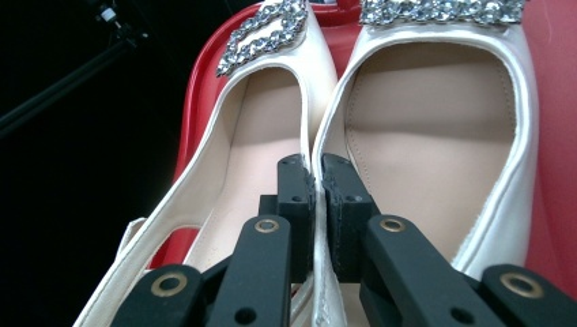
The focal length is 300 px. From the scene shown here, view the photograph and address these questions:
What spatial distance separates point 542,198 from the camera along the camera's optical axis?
0.383 ft

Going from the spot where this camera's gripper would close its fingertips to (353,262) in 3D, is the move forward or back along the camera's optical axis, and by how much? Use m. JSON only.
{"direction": "back", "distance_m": 0.029}

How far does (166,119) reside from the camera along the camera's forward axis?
1.210 meters

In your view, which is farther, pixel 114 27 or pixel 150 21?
pixel 150 21

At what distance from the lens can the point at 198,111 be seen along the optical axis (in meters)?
0.232

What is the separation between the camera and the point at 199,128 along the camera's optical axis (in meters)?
0.227

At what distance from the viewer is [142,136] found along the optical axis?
1.125m

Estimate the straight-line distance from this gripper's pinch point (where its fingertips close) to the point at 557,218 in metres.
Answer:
0.097

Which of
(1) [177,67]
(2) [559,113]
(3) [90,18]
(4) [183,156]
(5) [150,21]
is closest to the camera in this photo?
(2) [559,113]

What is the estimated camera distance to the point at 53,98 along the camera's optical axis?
84.1 cm

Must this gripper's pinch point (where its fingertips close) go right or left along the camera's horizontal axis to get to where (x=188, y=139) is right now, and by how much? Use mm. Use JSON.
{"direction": "left", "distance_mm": 84}

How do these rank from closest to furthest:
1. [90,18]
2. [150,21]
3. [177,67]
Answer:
1. [90,18]
2. [150,21]
3. [177,67]

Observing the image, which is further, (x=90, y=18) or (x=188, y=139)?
(x=90, y=18)

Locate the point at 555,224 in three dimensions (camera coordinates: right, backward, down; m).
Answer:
(0.104, -0.114, 0.024)

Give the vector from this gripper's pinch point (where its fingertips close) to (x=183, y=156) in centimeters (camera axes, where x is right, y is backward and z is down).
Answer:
(-8.7, -10.9, -1.2)

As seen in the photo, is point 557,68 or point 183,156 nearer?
point 557,68

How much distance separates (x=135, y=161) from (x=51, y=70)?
1.270ft

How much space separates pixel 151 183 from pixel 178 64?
1.602ft

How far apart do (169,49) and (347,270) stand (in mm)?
1269

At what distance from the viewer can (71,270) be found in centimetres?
94.8

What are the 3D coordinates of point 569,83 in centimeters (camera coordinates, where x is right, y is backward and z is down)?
(11.8, -12.3, -3.3)

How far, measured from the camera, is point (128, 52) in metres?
1.048

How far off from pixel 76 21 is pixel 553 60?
1153 mm

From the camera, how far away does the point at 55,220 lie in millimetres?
896

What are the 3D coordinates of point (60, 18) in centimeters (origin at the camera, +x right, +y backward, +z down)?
(-66.5, -86.0, -42.4)

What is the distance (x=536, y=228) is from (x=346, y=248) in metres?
0.086

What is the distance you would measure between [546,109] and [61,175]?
3.664ft
